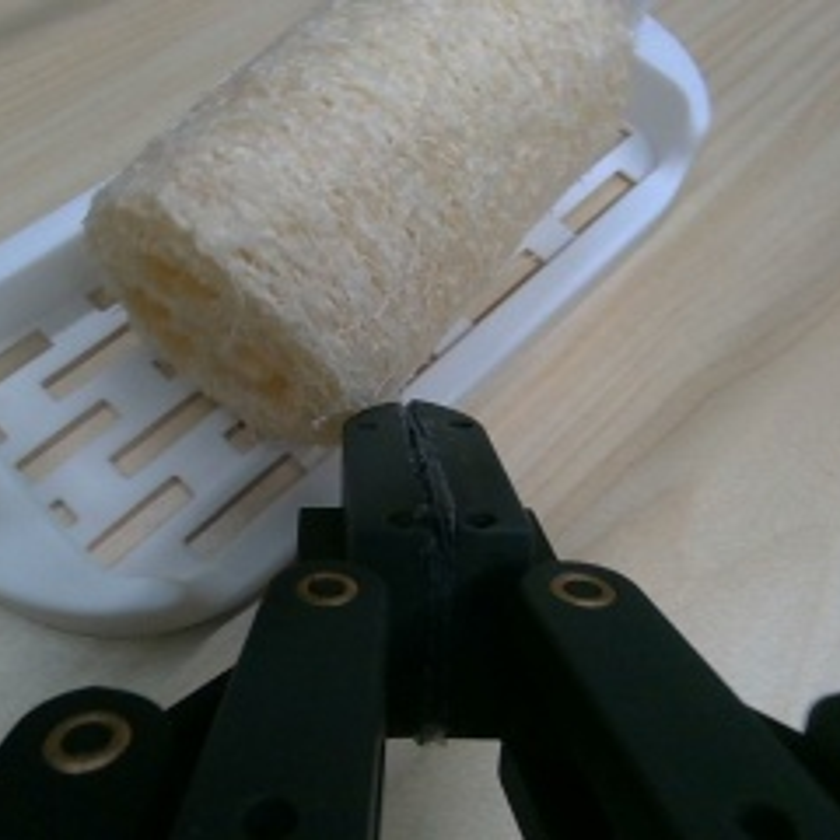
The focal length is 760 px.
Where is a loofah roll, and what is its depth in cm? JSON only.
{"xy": [306, 229], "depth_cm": 8.8}
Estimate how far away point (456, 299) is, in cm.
10.3
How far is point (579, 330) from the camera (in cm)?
14.2
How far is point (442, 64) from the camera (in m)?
0.095
